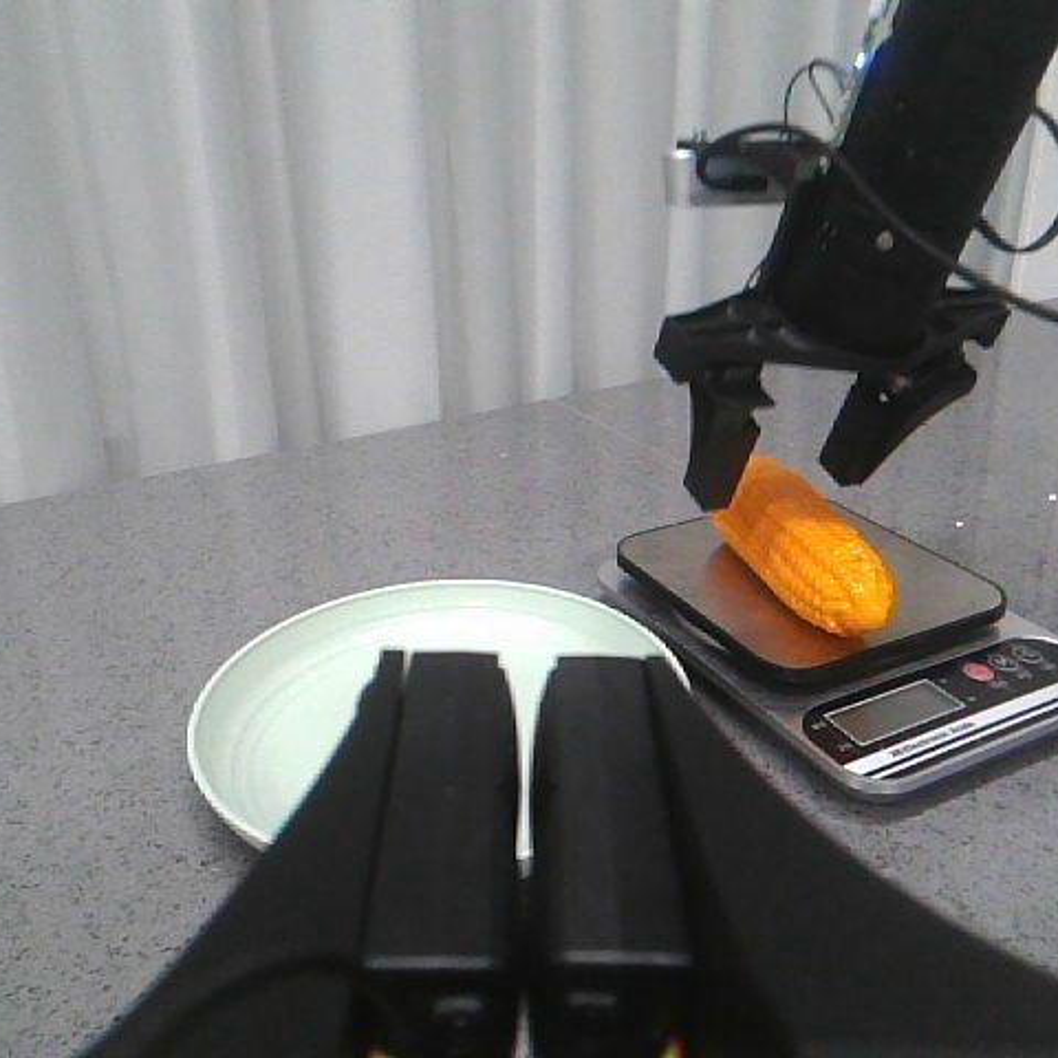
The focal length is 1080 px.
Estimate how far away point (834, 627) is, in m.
0.438
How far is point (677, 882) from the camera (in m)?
0.083
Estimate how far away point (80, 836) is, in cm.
40.3
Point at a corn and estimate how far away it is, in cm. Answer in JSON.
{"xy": [781, 527], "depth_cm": 47.0}
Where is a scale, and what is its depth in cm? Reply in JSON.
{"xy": [898, 706], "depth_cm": 42.8}
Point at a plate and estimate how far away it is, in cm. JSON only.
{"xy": [272, 715], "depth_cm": 45.7}
